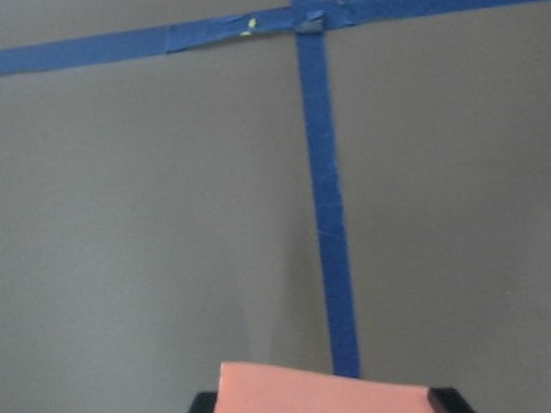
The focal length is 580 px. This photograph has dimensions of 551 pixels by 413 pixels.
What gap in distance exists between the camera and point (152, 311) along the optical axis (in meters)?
0.215

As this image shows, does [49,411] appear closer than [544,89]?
No

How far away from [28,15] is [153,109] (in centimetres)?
5.6

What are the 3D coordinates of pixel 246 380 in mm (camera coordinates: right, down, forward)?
(-8, 48, 162)

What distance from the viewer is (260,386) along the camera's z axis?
15.9 centimetres

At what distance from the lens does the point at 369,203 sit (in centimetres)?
20.3

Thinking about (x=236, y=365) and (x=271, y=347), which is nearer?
(x=236, y=365)

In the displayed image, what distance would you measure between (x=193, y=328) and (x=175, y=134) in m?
0.071

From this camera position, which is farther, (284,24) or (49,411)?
(49,411)

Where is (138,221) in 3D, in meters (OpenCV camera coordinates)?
(-0.050, 0.005, 0.212)

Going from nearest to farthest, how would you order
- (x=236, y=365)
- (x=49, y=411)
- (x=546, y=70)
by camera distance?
1. (x=236, y=365)
2. (x=546, y=70)
3. (x=49, y=411)

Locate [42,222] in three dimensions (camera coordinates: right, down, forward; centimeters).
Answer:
(-8.6, 0.6, 21.6)

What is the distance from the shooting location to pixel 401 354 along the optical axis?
0.678 feet

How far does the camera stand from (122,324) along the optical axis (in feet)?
0.710

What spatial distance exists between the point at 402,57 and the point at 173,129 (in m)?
0.083

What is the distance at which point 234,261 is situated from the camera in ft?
0.688

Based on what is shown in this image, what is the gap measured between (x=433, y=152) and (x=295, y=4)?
0.069m

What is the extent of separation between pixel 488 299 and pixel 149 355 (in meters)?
0.124

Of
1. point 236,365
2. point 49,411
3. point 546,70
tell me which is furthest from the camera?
point 49,411

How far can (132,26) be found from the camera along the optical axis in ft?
0.675

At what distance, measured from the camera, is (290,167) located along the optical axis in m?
0.205

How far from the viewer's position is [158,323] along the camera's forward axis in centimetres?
21.5

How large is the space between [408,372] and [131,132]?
0.131 m
